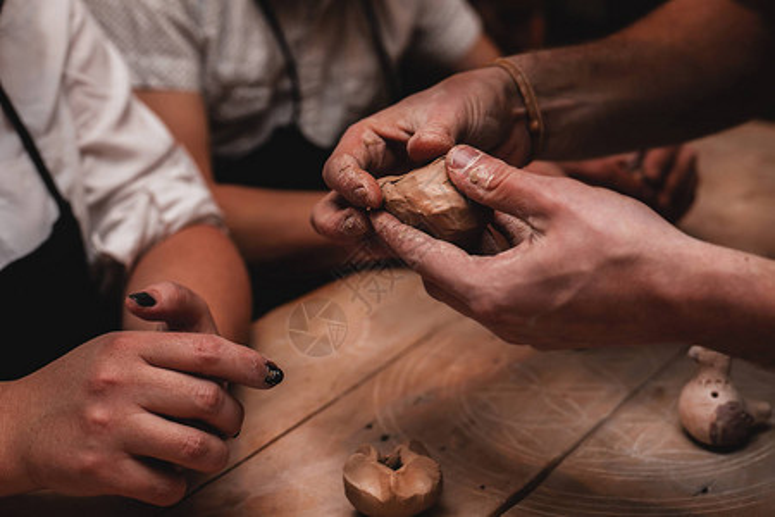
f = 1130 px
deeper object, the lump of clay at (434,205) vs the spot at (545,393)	the spot at (545,393)
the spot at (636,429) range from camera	25 in
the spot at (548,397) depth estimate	27 in
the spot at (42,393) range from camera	22 in
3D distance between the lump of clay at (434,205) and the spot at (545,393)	6 in
